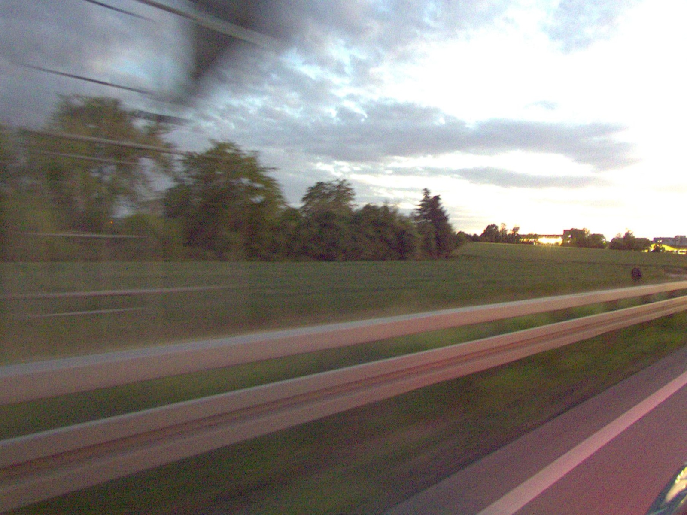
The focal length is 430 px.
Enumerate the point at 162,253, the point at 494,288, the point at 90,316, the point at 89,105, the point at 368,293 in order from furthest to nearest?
the point at 162,253 → the point at 494,288 → the point at 368,293 → the point at 90,316 → the point at 89,105

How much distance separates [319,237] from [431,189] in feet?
78.8

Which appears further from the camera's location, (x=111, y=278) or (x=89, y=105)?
(x=111, y=278)

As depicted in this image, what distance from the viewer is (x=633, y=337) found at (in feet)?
26.9

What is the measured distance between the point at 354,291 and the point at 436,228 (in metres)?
42.8

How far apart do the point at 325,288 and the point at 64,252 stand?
70.4 ft

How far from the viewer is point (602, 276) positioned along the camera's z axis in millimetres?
29849

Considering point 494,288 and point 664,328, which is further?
point 494,288

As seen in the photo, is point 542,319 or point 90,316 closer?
point 542,319

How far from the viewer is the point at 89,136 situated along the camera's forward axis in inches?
114

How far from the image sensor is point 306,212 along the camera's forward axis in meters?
60.0

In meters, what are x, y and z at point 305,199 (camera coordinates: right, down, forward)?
(-5.81, -8.59, 66.08)

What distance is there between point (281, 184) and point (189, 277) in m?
23.0

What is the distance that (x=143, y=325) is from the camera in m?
10.9

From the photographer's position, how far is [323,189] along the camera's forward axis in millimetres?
67247

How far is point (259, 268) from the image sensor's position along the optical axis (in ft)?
87.6

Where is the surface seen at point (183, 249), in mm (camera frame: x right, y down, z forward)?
(-12834, -617, 34643)

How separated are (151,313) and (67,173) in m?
31.9

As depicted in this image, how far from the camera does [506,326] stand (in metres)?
8.82

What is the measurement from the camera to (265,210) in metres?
38.9

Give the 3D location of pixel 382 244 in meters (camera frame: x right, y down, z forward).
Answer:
(4.52, -1.38, 48.68)

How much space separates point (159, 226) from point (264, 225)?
449 inches

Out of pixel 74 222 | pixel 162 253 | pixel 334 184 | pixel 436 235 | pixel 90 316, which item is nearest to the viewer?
pixel 90 316
